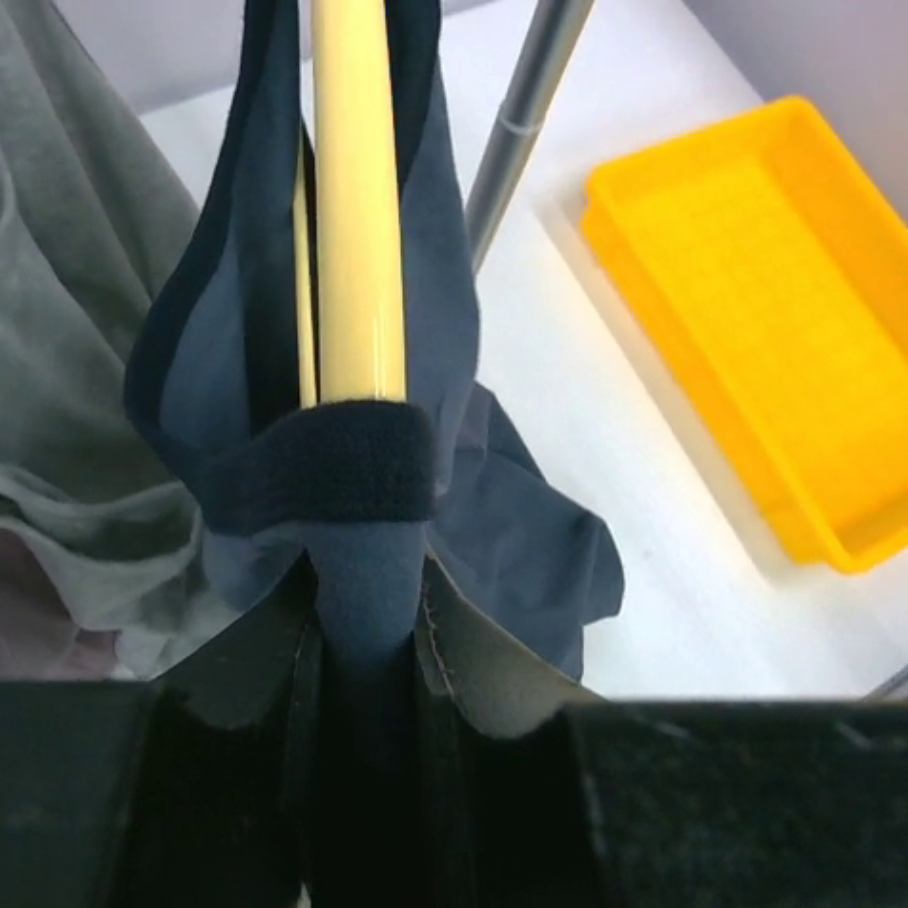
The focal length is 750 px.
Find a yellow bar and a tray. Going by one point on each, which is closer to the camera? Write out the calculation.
Yellow bar: pixel (357, 157), depth ≈ 10.3 cm
Tray: pixel (788, 300), depth ≈ 67.1 cm
Comparison: 10.3 < 67.1
Closer: yellow bar
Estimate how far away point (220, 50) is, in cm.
64.1
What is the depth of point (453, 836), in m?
0.059
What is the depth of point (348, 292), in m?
0.099
